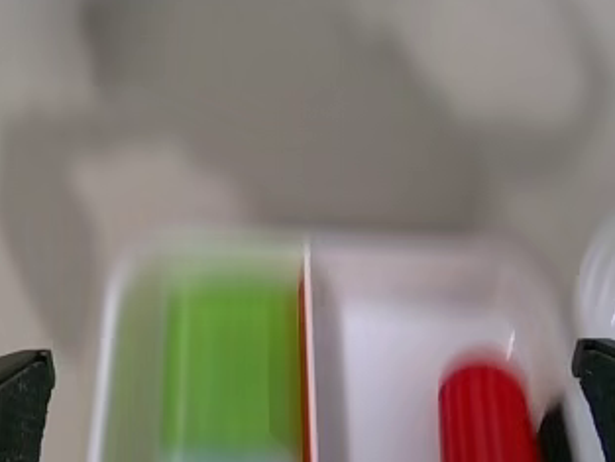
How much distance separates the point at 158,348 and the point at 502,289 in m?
0.078

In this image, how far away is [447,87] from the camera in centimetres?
21.6

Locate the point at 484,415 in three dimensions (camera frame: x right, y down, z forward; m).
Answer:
(0.035, 0.037, 0.153)

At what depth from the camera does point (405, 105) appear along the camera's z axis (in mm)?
211

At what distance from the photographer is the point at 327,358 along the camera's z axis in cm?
16.6

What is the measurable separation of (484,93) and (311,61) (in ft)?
0.155

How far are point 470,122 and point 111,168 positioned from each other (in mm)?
94

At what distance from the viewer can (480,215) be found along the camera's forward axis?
0.197 metres

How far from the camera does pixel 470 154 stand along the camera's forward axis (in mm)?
205

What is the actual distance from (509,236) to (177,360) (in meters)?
0.089

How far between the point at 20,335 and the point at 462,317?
98 mm

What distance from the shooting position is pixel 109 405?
0.155m

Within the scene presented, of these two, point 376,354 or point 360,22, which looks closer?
point 376,354

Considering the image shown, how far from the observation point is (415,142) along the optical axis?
0.205 meters

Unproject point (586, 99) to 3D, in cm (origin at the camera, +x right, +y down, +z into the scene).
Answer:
(7.5, -3.5, 21.9)

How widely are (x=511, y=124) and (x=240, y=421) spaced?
0.368 ft

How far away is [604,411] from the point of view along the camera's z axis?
0.099 m

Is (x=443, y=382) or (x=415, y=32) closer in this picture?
(x=443, y=382)

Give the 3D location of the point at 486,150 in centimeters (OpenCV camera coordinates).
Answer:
(4.6, -2.0, 20.7)

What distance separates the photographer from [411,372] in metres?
0.169

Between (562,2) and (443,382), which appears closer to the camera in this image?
(443,382)
